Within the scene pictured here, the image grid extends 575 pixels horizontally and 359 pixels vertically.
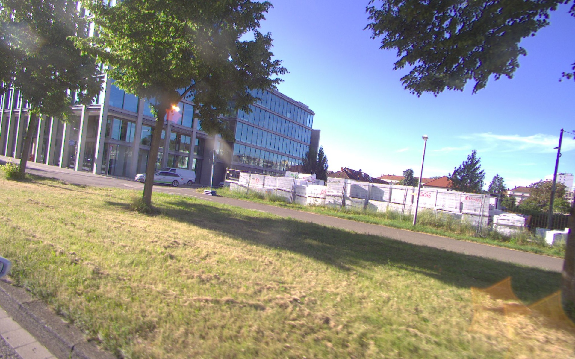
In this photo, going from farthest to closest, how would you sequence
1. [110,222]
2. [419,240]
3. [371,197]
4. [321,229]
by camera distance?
1. [371,197]
2. [419,240]
3. [321,229]
4. [110,222]

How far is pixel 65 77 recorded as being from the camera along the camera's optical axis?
1351cm

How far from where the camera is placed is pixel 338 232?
413 inches

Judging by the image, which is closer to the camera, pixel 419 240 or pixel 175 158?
pixel 419 240

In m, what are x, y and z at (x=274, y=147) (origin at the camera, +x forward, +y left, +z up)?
(56.86, 2.76, 7.47)

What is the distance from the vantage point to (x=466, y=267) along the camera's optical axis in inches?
295

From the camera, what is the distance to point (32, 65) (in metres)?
13.1

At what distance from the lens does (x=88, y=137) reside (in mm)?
37531

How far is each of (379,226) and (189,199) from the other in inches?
378

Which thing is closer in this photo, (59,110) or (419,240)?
(419,240)

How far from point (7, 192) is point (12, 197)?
4.20 ft

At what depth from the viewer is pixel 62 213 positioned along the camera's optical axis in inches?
270

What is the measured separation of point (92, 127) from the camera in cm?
3693

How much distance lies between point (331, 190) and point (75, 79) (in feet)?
47.4

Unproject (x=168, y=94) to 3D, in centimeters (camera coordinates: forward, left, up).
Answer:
(895, 365, 270)

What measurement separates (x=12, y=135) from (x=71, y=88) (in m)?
46.0

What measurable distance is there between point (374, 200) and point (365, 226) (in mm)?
5720

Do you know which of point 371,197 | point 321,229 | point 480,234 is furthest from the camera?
point 371,197

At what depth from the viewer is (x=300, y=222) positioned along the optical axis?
1191cm

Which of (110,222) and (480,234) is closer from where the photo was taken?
(110,222)

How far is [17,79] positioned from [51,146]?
31345mm

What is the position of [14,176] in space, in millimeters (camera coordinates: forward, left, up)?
(14072, 13042, 482)

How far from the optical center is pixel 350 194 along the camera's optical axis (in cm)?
1904
